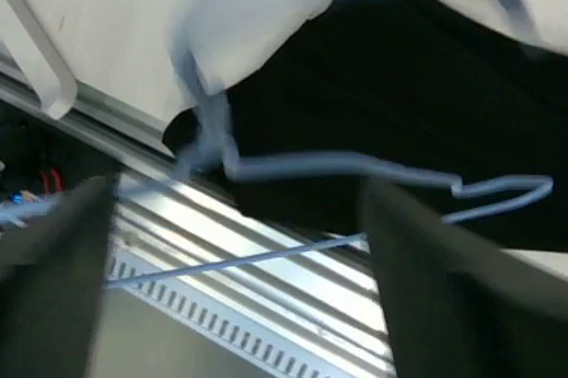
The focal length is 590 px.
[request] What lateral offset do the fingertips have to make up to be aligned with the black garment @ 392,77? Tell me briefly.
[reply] Looks like 10.4 centimeters right.
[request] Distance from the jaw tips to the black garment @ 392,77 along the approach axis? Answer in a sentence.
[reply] The black garment @ 392,77 is 20.2 centimeters ahead.
